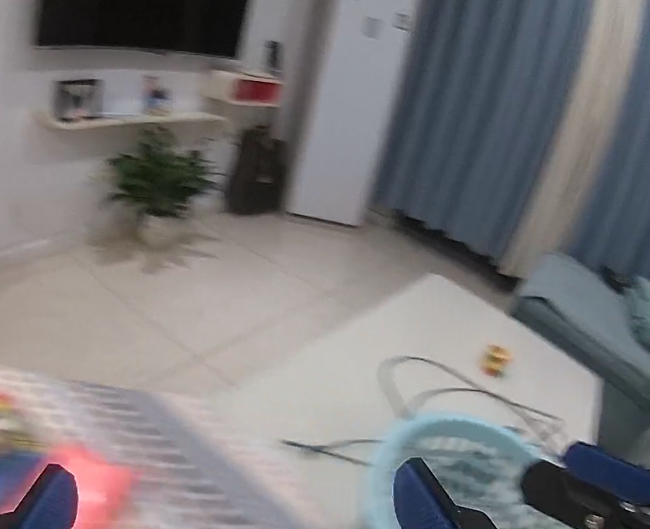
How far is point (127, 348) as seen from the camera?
53.79 inches

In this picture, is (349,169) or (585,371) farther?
(349,169)

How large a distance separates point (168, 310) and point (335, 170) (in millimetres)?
1449

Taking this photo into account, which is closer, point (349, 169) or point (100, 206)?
point (100, 206)

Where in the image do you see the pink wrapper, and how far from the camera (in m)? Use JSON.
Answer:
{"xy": [96, 495], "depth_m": 0.175}

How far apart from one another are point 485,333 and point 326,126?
66.59 inches

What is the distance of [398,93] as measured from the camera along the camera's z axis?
2.786 m

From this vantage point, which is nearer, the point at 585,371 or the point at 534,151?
the point at 585,371

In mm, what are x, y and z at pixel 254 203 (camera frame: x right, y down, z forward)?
(-401, -358, 2666)

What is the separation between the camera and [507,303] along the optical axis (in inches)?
102.26

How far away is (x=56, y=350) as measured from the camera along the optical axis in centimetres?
125.3

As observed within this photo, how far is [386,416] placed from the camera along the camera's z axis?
0.841m

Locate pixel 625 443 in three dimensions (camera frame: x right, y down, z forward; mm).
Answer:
(1212, 604, 1413)

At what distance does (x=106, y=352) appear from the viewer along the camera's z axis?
1.320m

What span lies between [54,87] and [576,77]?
2639mm

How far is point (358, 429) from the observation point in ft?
2.595

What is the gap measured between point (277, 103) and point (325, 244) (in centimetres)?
83.2

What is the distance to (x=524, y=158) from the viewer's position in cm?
251.8
